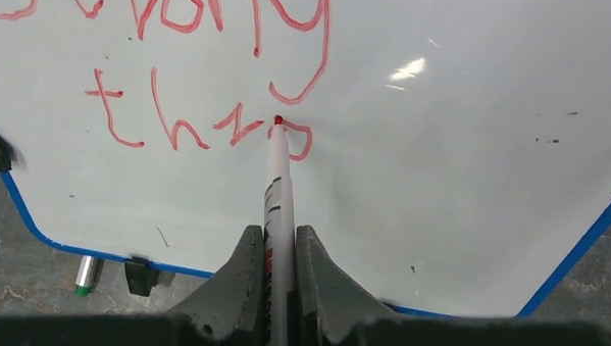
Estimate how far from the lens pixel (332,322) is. 0.071 metres
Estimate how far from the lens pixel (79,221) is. 0.250 metres
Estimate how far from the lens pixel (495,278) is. 0.229 metres
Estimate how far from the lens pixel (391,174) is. 0.197 metres
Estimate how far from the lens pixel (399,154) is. 0.189 metres
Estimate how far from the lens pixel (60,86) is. 0.192 metres
